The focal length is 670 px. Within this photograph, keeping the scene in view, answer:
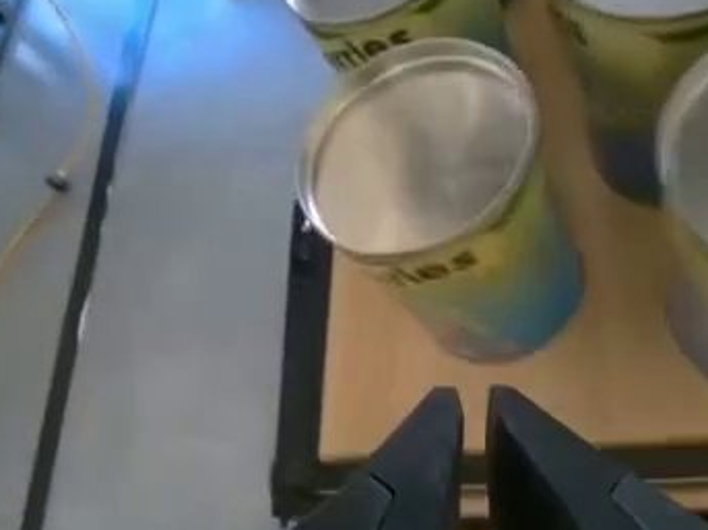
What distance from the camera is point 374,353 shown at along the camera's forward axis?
10.42 inches

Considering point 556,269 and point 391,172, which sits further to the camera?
point 556,269

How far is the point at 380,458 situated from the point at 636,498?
0.093 feet

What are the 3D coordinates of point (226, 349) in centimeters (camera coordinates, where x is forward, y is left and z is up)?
(155.6, 29.0, -19.6)

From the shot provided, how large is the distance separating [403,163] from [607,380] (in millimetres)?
110

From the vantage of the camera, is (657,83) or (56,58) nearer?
(657,83)

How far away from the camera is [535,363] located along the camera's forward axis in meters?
0.238

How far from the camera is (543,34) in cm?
30.3

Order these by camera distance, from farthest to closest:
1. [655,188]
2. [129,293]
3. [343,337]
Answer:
[129,293]
[343,337]
[655,188]

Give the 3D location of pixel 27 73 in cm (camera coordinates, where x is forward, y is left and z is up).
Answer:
(245.2, 112.9, 66.6)

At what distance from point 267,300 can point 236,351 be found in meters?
0.137

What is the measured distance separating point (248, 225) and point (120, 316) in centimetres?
40.8

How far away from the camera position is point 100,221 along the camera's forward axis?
6.357ft

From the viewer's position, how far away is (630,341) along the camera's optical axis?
0.228m

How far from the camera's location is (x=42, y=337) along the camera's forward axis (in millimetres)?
1836

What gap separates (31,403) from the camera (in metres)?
1.743

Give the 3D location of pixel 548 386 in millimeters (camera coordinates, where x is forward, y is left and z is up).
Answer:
(232, -70, -44)

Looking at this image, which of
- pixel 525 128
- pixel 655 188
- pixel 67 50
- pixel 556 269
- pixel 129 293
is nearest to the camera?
pixel 525 128

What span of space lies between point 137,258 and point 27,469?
1.899 ft

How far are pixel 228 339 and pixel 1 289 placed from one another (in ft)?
2.766

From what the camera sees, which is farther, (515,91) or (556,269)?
(556,269)

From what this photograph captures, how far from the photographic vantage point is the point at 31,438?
5.540 feet

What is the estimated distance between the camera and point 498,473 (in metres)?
0.092
